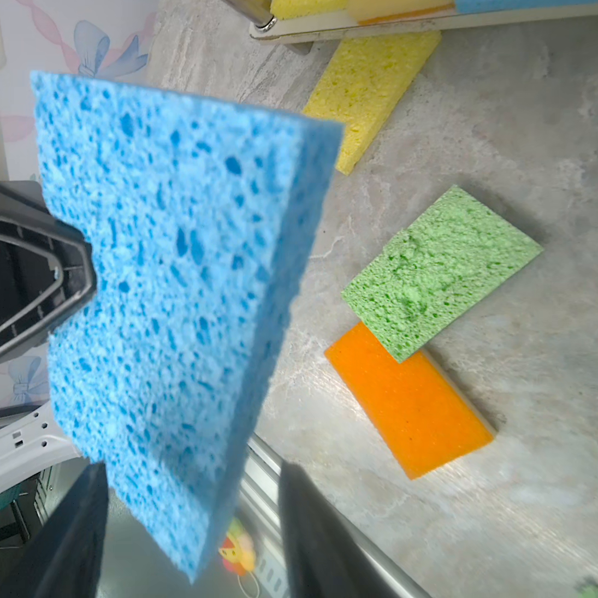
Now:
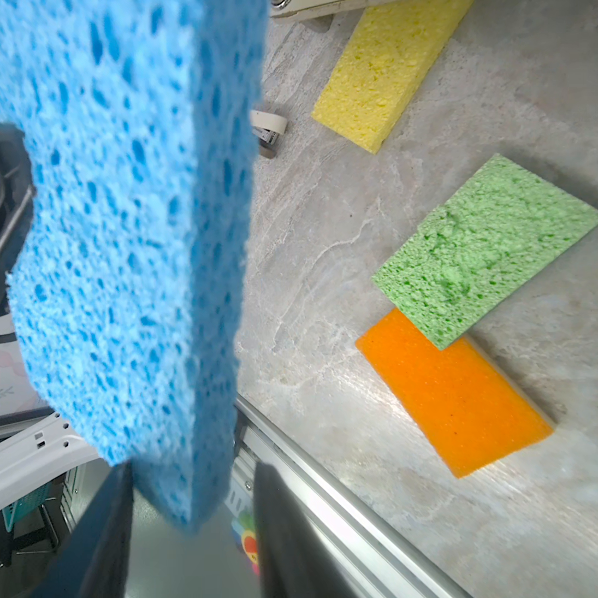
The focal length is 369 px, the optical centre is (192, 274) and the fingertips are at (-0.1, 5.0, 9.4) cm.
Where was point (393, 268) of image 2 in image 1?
[360, 285]
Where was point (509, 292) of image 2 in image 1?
[461, 312]
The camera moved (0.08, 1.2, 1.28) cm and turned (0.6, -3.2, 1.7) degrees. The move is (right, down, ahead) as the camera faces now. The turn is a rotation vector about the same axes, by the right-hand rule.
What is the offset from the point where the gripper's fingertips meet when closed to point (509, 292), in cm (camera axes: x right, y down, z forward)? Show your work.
Match in image 1: (461, 312)
Lens distortion: small
With the camera's turn undone = (461, 312) rotated by (-0.6, 3.2, -1.7) degrees = (495, 309)
Shift in y = 309 - 292 = 17 px
Pixels from centre = 309 - 274 = 35 px
Depth = (focal length * move down - pixels from centre * move ahead) / shift = (369 * 1.2 - 35 * 1.28) / 17 = (442.8 - 44.8) / 17 = 398 / 17 = 23.4 cm
Right of the camera: about 20.3 cm
Down from the camera: about 1.0 cm
From the fingertips = (right, down, depth) - fingertips = (20.3, 1.0, 23.4) - (-0.1, 5.0, 9.4) = (20.4, -4.0, 14.0) cm
Would the fingertips close on that exact spot? no
